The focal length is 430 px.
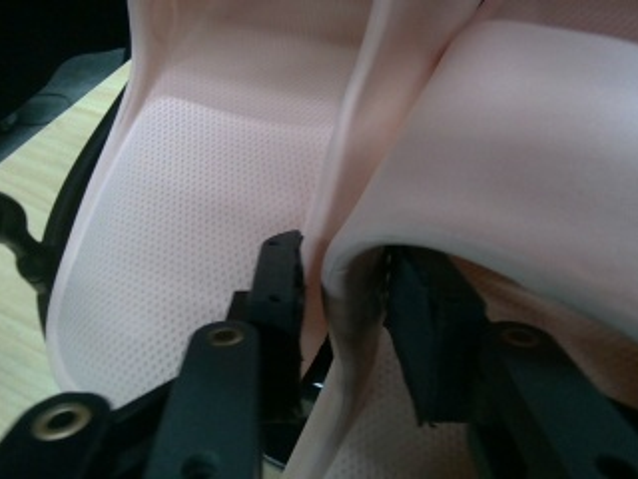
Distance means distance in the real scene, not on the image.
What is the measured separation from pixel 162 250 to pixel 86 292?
0.030 meters

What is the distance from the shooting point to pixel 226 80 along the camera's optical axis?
0.521 ft

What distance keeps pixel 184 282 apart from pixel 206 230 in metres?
0.017

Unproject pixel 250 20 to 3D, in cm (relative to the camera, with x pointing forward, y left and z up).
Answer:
(16.3, 2.6, 8.3)

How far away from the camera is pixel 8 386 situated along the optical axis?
0.857 feet

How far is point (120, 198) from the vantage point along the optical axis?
0.144 m

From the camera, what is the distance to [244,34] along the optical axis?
0.162m

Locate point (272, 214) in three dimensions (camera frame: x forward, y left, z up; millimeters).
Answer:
(129, 14, 7)

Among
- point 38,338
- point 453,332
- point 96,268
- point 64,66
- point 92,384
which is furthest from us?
point 64,66

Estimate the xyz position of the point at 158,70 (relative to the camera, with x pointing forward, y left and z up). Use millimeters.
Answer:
(160, 60, 63)

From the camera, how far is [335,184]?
11.8 cm

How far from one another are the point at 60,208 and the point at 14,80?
1.278 m

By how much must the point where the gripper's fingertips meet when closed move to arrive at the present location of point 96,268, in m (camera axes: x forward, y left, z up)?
(0.024, 0.077, -0.003)

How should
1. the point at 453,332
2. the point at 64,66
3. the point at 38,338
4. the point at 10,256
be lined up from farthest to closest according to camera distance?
the point at 64,66 → the point at 10,256 → the point at 38,338 → the point at 453,332

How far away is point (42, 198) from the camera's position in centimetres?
35.9

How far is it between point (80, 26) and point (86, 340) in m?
1.427

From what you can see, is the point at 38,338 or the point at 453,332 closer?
the point at 453,332

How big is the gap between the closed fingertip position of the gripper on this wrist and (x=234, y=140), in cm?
6.6

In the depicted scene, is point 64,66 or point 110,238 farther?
point 64,66

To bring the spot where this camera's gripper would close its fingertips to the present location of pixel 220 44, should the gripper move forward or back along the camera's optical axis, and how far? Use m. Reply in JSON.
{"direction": "forward", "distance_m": 0.049}

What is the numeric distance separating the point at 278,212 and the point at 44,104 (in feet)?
4.617

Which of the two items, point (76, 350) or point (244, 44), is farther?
point (244, 44)

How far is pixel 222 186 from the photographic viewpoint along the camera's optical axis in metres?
0.140

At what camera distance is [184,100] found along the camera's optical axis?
157 millimetres

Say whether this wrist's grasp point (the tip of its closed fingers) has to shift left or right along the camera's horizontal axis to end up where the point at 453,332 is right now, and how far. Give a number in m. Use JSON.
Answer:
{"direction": "right", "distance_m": 0.017}

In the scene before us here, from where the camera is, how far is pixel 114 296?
123 mm

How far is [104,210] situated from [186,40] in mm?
71
